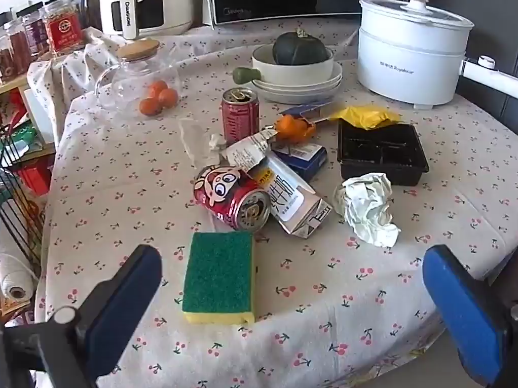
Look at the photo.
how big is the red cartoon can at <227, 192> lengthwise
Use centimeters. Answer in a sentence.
At its longest, the red cartoon can at <227, 192> measures roughly 9.2 cm.
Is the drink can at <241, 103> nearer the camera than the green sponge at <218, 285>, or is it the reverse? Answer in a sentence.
Of the drink can at <241, 103> and the green sponge at <218, 285>, the lower depth value goes to the green sponge.
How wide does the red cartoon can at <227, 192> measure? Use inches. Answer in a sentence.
To fit around the red cartoon can at <227, 192>, the fingers should spread 2.1 in.
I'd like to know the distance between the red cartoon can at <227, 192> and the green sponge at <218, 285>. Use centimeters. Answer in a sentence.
The real-world distance between the red cartoon can at <227, 192> and the green sponge at <218, 285> is approximately 9.5 cm.
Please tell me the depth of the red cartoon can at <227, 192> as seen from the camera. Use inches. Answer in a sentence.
The depth of the red cartoon can at <227, 192> is 12.0 in.
